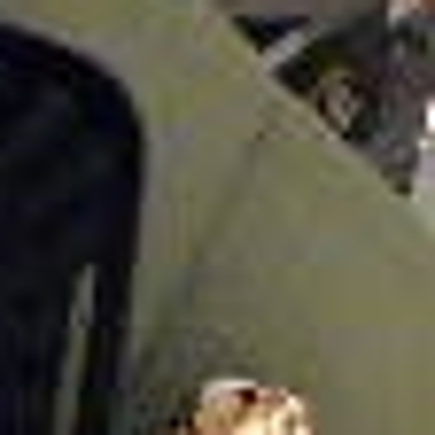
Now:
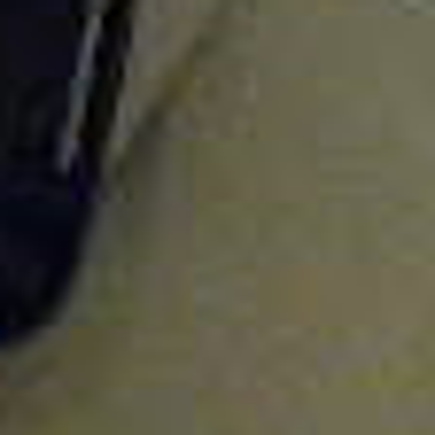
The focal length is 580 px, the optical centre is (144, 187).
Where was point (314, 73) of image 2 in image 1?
[302, 308]
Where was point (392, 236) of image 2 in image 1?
out of view
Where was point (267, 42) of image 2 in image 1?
[253, 282]
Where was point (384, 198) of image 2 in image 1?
[382, 424]
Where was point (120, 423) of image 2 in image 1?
out of view
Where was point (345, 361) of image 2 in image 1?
out of view
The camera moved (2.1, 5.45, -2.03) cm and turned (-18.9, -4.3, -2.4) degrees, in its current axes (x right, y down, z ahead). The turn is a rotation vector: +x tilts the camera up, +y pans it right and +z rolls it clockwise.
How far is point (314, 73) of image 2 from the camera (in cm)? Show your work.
Match in image 1: (302, 308)
Lens distortion: too large to triangulate
Depth ~ 54.0 cm
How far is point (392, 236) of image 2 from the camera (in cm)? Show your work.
Match in image 1: out of view, so can't triangulate
Depth ~ 58.7 cm
